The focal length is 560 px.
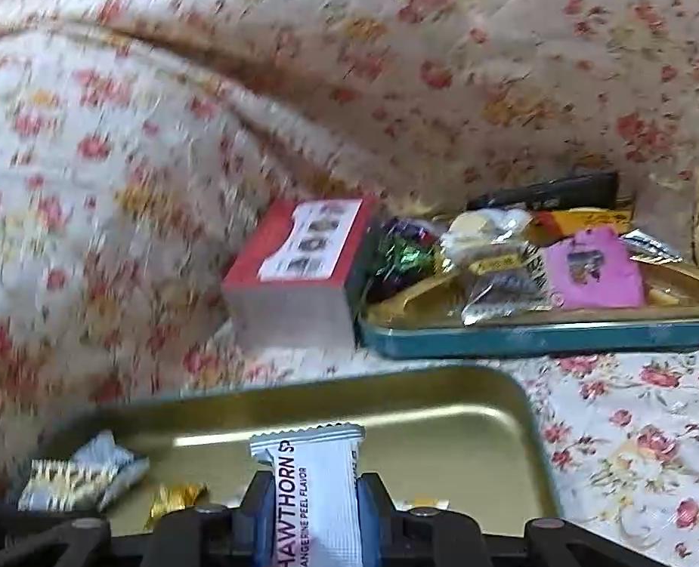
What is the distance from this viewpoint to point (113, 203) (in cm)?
37.8

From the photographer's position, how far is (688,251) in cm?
37.9

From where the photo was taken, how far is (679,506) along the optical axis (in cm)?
23.6

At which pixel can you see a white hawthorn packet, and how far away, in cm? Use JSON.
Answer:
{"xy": [321, 518], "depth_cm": 12.1}

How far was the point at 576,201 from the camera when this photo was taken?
1.550 feet

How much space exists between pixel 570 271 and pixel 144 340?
0.317 meters

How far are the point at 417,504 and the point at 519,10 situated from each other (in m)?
0.372

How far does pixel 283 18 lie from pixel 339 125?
4.70 inches

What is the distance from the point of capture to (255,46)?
468mm

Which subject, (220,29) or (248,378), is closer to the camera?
(248,378)

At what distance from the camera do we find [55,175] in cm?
36.3

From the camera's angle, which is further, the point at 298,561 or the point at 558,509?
the point at 558,509

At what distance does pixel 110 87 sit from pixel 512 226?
0.358m

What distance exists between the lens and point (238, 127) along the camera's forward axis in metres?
0.505

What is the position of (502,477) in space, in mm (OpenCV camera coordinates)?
(84, 102, 282)

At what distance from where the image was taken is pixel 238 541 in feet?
0.295

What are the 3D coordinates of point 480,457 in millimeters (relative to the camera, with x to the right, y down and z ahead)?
(74, 95, 298)

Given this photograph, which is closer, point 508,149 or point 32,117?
point 32,117
